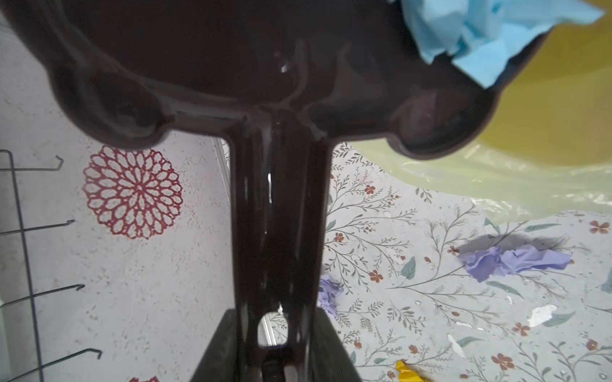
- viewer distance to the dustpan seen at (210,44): 6.0 centimeters
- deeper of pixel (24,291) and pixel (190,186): pixel (190,186)
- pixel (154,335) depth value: 36.4 centimeters
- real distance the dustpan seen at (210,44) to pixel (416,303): 41.1 centimeters
